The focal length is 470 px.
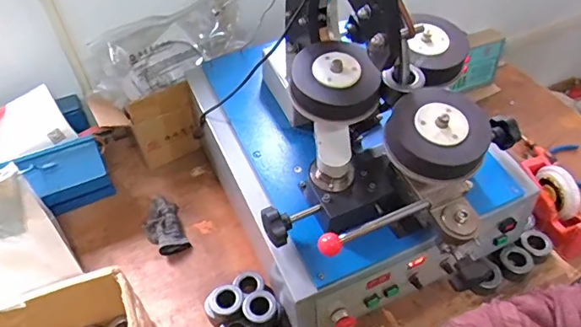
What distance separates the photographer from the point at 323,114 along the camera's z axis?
0.679 metres

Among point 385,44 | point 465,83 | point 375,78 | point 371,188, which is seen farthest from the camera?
point 465,83

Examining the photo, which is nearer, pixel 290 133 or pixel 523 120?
pixel 290 133

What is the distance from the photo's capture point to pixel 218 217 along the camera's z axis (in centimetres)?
104.7

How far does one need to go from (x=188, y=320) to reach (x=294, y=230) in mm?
296

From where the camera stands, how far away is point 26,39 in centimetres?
96.1

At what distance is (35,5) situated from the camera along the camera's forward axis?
92.4 cm

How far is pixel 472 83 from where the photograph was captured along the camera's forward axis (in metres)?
1.283

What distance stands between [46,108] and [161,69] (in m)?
0.252

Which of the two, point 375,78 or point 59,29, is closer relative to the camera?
point 375,78

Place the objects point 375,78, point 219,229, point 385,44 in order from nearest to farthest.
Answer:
point 385,44
point 375,78
point 219,229

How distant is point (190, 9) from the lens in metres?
1.073

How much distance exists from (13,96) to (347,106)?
761 millimetres

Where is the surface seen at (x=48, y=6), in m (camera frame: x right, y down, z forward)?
(-0.482, -0.314, 0.933)

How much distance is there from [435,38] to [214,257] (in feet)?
2.008

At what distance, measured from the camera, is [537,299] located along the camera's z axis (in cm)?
35.7

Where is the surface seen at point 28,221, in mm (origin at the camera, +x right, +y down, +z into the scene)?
(-506, 112, 903)

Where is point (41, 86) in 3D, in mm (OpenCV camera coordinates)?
(-519, -161, 978)

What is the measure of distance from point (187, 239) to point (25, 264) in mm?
313

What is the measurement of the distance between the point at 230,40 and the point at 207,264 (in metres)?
0.522

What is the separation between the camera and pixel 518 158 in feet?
3.675

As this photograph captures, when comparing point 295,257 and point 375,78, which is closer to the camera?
point 375,78

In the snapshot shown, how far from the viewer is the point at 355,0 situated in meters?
0.632
